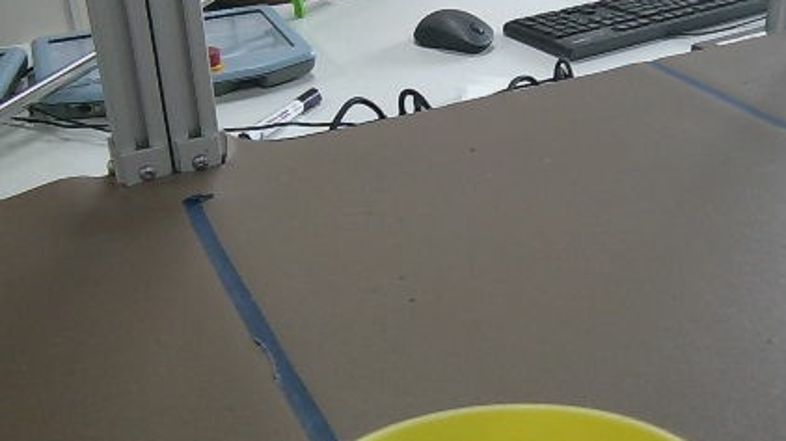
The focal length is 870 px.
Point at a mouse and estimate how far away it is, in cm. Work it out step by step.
Pixel: (449, 30)
Endpoints: (417, 25), (492, 35)
Size in the image = √((492 - 417)² + (35 - 25)²) = 76 px
True size ≈ 9.7 cm
Depth = focal length × true size / size in the image = 870 × 9.7 / 76 = 111.0 cm
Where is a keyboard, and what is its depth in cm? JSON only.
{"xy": [677, 8], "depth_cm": 114.9}
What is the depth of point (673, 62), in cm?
74.3
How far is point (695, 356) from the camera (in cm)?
39.2
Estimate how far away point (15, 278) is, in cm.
45.8
